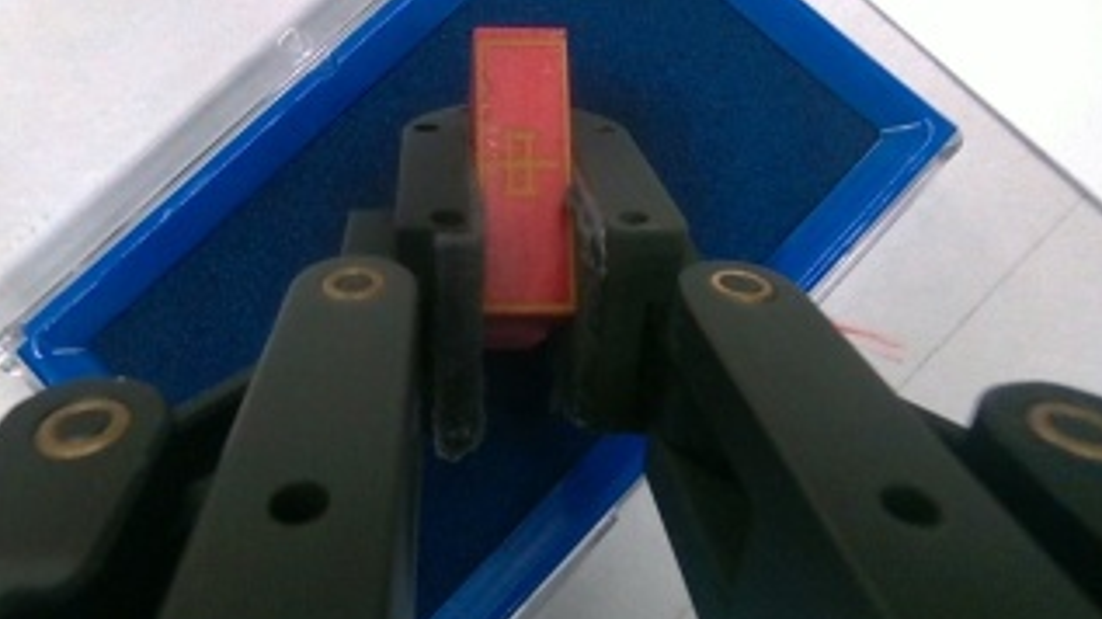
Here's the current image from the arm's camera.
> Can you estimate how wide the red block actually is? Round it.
1 cm
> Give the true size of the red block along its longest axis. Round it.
4 cm
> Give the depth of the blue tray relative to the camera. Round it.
12 cm
